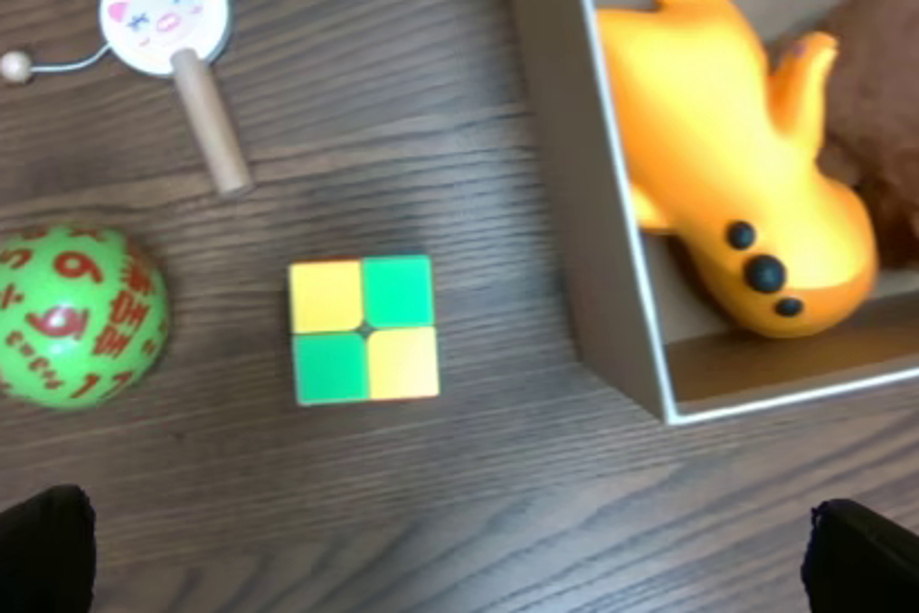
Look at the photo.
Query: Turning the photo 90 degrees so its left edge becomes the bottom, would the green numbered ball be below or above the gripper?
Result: below
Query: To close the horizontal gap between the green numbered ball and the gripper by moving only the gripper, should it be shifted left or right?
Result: left
